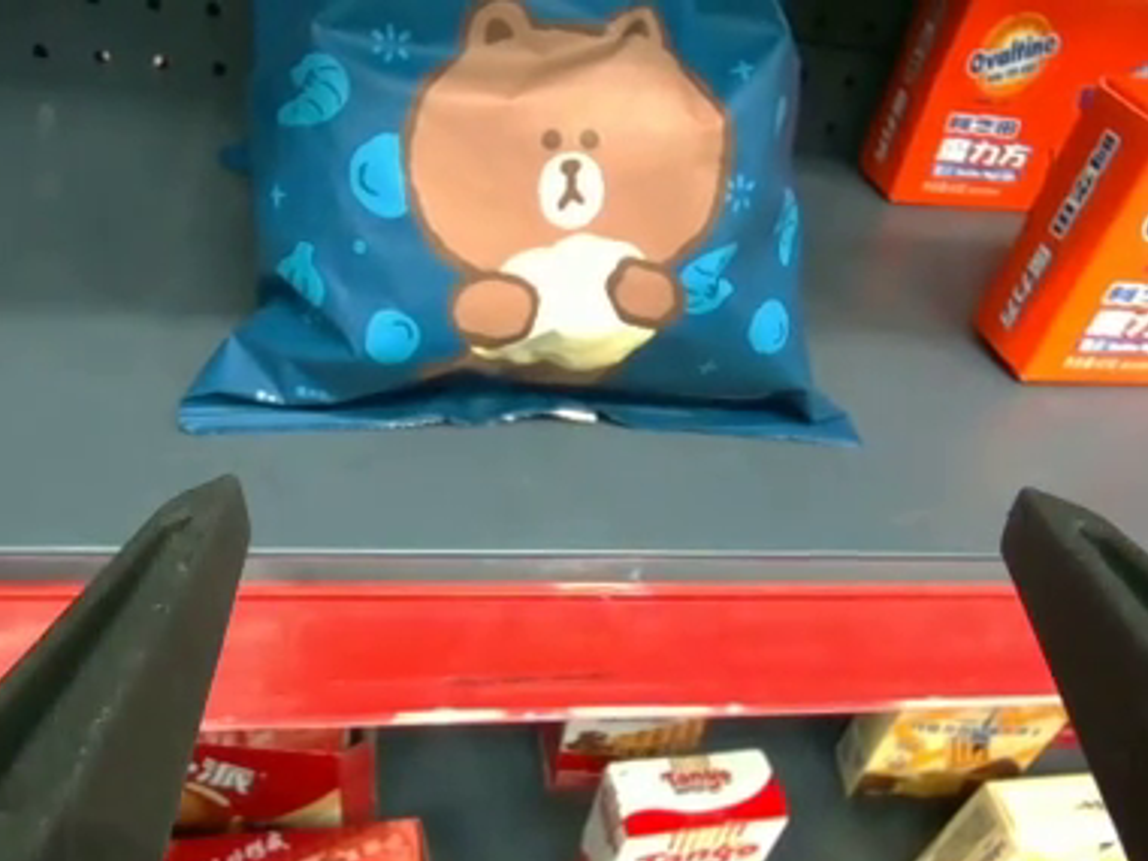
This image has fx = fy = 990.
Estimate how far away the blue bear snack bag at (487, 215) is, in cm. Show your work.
True size: about 16.9 cm
Edges: (255, 212), (798, 220)
Size in the image = sqrt((798 - 255)^2 + (220 - 212)^2) = 543 px
Depth = focal length * true size / size in the image = 990 * 16.9 / 543 = 30.8 cm
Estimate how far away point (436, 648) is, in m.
0.275
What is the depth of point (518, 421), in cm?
32.4
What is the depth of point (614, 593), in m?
0.281
